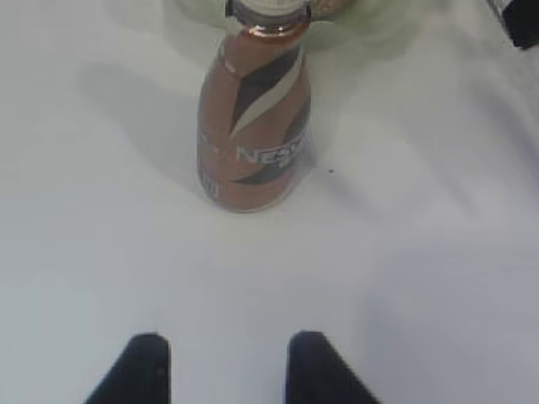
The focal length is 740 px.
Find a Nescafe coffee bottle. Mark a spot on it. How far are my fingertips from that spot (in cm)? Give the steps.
Where the fingertips would meet: at (227, 387), depth ~ 12.0 cm
Nescafe coffee bottle: at (254, 96), depth ~ 34.4 cm
Ahead = object depth - fingertip depth = 34.4 - 12.0 = 22.4 cm
Right of the fingertips ~ 1.7 cm
Down from the fingertips ~ -7.6 cm
Straight-line distance = sqrt(ahead**2 + right**2 + down**2) = sqrt(22.4**2 + 1.7**2 + (-7.6)**2) = 23.7 cm
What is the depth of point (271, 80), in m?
0.337
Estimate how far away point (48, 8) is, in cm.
50.8
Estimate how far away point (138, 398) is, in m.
0.095
